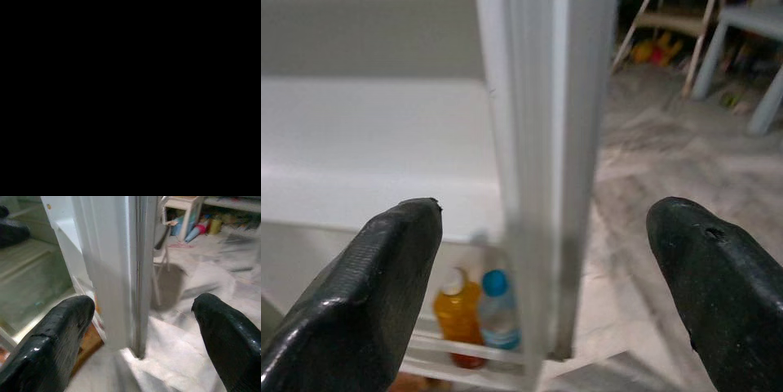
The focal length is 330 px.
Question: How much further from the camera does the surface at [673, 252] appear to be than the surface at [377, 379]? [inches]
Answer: 0.8

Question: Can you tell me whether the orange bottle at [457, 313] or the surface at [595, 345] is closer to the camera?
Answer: orange bottle at [457, 313]

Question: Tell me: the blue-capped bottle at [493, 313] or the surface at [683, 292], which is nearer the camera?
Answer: surface at [683, 292]

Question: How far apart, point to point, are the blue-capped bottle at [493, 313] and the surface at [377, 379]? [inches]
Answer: 15.7

